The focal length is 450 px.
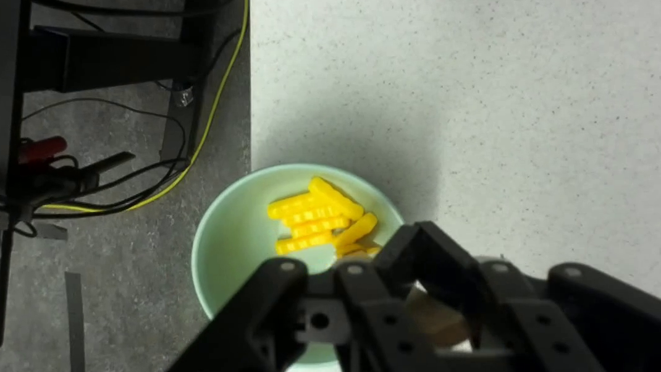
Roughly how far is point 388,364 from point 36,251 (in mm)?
1556

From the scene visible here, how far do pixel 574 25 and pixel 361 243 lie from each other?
0.815 ft

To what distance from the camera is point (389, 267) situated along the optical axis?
12.9 centimetres

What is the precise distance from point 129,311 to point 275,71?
49.42 inches

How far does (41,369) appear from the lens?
146.4 cm

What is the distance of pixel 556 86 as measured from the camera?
0.38 metres

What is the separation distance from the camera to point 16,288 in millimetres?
1391

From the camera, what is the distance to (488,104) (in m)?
0.39

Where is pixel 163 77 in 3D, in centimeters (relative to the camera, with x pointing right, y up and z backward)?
(-34.1, 22.1, -92.5)

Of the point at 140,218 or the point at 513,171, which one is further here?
the point at 140,218

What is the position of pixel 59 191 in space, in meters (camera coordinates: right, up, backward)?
(-0.271, -0.005, -0.452)

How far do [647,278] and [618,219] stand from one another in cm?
6.5

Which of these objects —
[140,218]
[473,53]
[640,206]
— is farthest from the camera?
[140,218]

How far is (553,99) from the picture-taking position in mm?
387

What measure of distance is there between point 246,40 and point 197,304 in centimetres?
78.6

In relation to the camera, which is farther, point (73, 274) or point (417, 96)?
point (73, 274)

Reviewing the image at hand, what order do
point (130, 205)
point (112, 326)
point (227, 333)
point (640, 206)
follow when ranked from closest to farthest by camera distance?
point (227, 333) < point (640, 206) < point (130, 205) < point (112, 326)

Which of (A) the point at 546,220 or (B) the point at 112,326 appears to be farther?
(B) the point at 112,326

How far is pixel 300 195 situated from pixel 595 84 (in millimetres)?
265

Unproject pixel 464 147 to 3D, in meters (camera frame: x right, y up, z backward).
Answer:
(0.116, 0.034, -0.395)

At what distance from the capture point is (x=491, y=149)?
15.57 inches

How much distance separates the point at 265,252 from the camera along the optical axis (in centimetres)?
39.6

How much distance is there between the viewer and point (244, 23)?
3.641 feet
